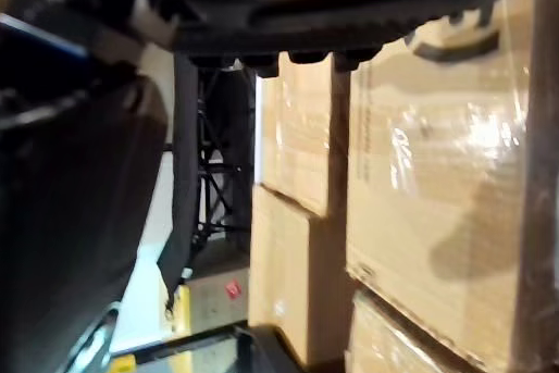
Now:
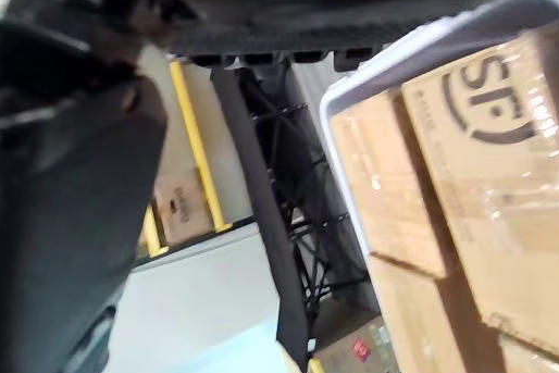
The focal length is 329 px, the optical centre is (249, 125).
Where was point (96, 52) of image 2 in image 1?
on the gripper
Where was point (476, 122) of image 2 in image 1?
[427, 33]
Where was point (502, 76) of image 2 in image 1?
out of view
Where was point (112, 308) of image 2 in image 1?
on the gripper
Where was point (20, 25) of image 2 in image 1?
on the gripper
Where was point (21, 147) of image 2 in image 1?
on the gripper
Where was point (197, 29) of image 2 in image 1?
on the gripper
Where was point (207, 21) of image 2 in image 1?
on the gripper
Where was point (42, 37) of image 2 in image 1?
on the gripper
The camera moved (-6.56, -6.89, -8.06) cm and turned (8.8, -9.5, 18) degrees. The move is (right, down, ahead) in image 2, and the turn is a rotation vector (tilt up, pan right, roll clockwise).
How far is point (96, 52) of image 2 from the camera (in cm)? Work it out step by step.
Match in image 1: it moves with the camera, so can't triangulate
Depth by eye ≈ 5.7 cm
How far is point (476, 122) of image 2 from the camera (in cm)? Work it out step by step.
Match in image 1: (427, 33)
Lens distortion: small
Corrected for the turn = (427, 33) rotated by (-8.8, 9.5, -18) degrees = (461, 17)
Parallax in y = 17 - 122 = -105 px
Pixels from centre = 17 - 125 = -108 px
Depth = (focal length * move down - pixels from centre * move ahead) / parallax = (329 * (-6.89) - (-108) * (-8.06)) / (-105) = (-2266.81 - 870.48) / (-105) = -3137.29 / (-105) = 29.9 cm
